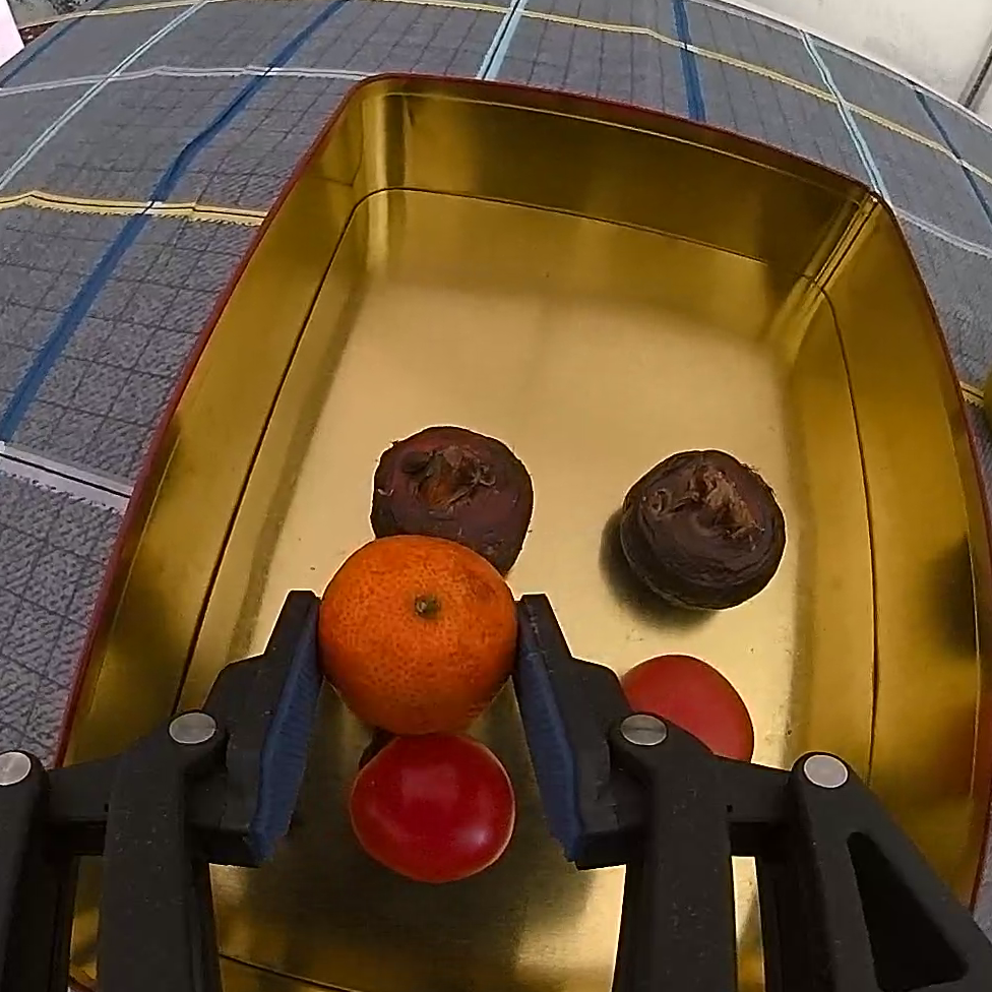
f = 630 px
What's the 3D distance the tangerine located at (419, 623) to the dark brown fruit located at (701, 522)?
67 millimetres.
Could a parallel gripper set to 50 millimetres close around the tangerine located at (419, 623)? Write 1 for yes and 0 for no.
1
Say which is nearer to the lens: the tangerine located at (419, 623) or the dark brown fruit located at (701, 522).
The tangerine.
